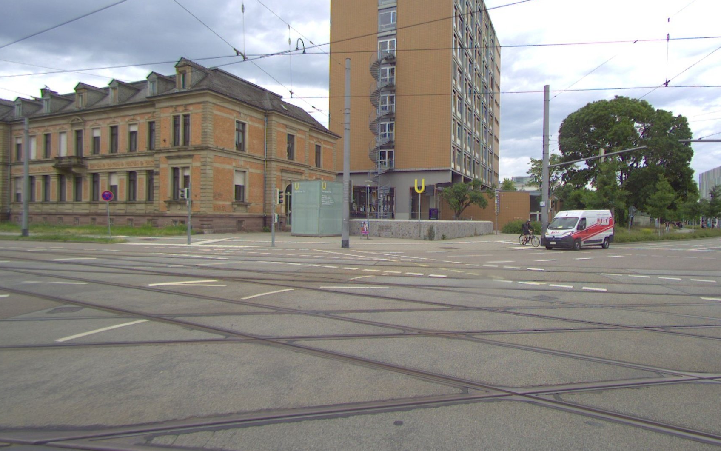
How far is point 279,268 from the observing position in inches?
462

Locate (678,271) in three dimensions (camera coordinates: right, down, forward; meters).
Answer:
(8.98, 1.26, 11.43)

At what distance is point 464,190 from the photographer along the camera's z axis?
183 feet

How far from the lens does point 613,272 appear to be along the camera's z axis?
11.4m

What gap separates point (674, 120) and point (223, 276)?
6603 cm

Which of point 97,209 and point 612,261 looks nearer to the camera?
point 612,261

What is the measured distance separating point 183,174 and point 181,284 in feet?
94.0

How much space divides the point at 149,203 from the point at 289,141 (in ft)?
45.0

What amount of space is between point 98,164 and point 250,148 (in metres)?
14.9

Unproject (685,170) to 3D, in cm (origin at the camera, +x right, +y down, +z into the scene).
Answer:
(4480, -727, 5558)

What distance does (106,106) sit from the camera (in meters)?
39.0

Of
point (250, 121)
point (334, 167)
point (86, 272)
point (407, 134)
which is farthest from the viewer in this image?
point (334, 167)

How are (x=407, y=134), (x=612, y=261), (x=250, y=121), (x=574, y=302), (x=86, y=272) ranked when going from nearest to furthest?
(x=574, y=302), (x=86, y=272), (x=612, y=261), (x=250, y=121), (x=407, y=134)

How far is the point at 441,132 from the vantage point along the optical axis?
52889 mm

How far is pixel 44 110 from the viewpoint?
43.6m

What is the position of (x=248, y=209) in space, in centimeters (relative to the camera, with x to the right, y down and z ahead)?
(-991, -135, 3778)

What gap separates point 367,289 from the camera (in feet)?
27.8

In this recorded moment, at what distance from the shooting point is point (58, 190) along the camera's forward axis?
43.7m

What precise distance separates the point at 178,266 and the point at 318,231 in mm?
20083

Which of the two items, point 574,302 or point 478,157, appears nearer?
point 574,302

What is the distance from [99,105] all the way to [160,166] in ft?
32.7

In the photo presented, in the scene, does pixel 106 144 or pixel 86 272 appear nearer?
pixel 86 272

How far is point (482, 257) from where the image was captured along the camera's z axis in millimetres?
15437
